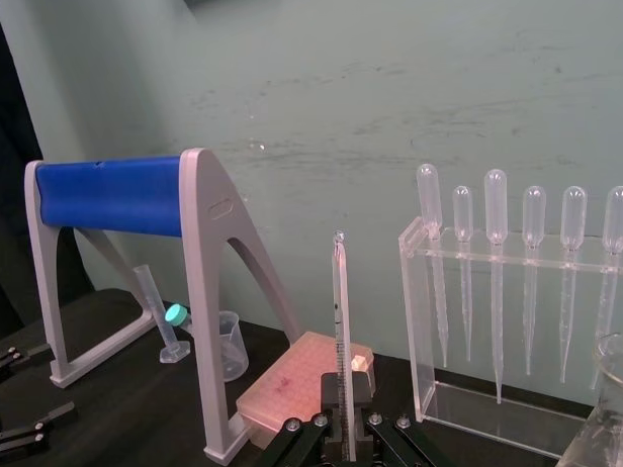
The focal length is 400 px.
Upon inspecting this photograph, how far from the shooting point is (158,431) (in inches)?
16.55

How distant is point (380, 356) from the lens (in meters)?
0.459

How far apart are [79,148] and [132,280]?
78.2 cm

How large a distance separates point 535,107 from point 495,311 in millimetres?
322

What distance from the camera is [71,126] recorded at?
3.739ft

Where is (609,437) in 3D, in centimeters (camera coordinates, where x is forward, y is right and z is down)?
(21.8, 16.9, 11.5)

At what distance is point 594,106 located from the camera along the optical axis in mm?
465

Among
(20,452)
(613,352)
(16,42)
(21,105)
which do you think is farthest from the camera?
(16,42)

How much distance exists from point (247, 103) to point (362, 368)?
55.9 cm

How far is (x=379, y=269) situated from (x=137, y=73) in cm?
68.2

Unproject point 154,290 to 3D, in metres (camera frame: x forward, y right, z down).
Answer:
(0.509, -0.200, 0.073)

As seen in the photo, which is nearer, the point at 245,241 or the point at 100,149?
the point at 245,241

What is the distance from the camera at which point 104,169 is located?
395 mm

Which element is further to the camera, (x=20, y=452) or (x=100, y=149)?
(x=100, y=149)

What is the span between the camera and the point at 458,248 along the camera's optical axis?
11.71 inches

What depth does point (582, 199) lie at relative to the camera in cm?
24.2

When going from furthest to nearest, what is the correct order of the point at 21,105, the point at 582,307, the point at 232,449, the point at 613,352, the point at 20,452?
the point at 21,105 → the point at 582,307 → the point at 232,449 → the point at 20,452 → the point at 613,352

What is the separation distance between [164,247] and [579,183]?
97.5 centimetres

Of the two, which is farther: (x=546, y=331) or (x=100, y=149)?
(x=100, y=149)

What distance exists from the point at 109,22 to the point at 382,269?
78.2 cm

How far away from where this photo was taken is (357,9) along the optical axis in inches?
22.58

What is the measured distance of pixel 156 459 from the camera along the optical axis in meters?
0.387

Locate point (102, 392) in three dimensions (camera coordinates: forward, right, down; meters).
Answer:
(0.492, -0.259, 0.198)
